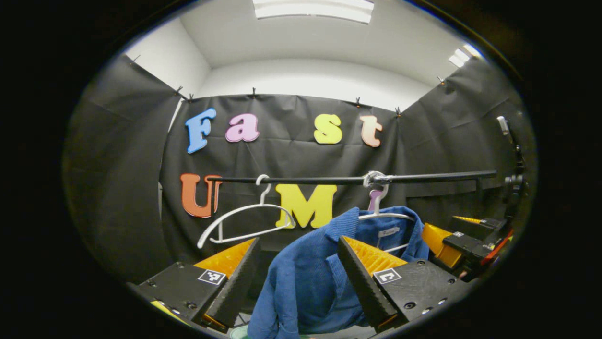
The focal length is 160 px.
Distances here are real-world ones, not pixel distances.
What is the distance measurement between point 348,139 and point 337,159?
0.16 meters

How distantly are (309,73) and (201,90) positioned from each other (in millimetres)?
1244

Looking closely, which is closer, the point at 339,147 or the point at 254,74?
the point at 339,147

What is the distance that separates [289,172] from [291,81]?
1109 millimetres

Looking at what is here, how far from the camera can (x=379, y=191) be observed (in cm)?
79.8

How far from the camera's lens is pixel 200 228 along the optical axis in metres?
0.70

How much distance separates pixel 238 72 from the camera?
4.286 feet

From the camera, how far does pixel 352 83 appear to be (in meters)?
1.17

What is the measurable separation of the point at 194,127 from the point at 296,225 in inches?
36.31

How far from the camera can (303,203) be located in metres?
0.76

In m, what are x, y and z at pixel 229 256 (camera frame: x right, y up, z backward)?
(-0.057, -0.078, -0.093)

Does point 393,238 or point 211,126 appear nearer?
point 393,238

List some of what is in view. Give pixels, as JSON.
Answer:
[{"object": "black cloth wall", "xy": [119, 188]}]

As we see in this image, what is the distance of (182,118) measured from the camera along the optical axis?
0.76m

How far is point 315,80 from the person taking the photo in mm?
1246

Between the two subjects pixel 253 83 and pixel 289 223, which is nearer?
pixel 289 223

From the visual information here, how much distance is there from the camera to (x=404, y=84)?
1.18 m

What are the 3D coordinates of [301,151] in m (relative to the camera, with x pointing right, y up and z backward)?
(0.000, 0.115, -0.827)
